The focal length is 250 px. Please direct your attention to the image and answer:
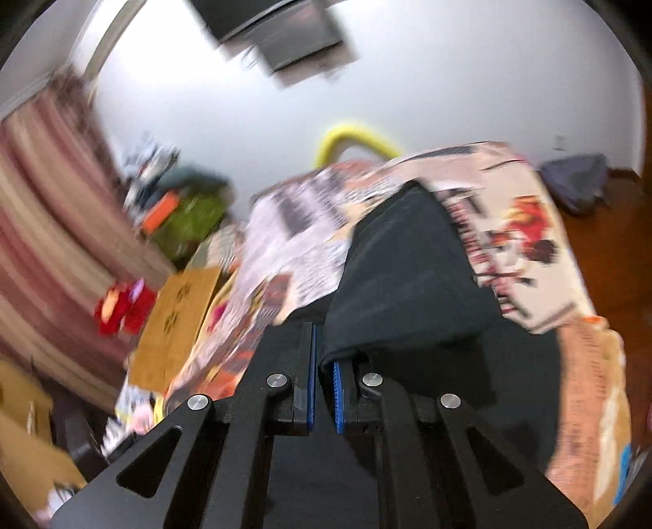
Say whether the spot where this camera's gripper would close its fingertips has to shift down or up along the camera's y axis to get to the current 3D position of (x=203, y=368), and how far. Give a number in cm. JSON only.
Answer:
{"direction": "down", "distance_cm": 17.8}

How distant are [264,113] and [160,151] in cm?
87.8

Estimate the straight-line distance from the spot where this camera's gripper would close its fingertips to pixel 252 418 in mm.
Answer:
73

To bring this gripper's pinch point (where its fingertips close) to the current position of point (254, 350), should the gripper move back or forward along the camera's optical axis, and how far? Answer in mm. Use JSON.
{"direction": "forward", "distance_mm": 353}

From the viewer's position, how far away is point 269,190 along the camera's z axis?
715 mm

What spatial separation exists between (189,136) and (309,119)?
2.804 ft

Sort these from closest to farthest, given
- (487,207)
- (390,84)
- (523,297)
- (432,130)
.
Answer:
(523,297) < (487,207) < (390,84) < (432,130)

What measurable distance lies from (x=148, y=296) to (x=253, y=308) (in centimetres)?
87.1

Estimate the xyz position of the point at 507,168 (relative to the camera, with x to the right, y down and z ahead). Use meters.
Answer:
(0.449, -0.241, 0.431)

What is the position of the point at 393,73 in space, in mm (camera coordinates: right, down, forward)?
(357, -934, 876)

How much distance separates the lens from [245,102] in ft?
3.778

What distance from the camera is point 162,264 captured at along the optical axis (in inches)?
64.18

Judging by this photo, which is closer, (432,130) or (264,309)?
(264,309)

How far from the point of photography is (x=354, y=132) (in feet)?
3.833

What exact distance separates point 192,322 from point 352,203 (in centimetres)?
62.3

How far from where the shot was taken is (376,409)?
0.221 feet

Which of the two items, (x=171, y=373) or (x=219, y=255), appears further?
(x=219, y=255)

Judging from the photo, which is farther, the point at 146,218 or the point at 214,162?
the point at 214,162

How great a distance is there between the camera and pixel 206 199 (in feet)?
5.243

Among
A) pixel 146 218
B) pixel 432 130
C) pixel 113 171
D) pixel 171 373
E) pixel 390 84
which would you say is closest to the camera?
pixel 171 373

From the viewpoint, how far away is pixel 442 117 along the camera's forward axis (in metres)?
0.983

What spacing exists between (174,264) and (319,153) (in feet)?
4.400

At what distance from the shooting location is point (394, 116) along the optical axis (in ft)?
3.474

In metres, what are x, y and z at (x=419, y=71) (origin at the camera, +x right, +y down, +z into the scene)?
(0.480, -0.936, 0.824)

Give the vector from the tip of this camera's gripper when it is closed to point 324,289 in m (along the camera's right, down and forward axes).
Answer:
(0.012, 0.002, 0.352)

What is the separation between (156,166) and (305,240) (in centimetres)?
146.4

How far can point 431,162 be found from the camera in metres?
0.511
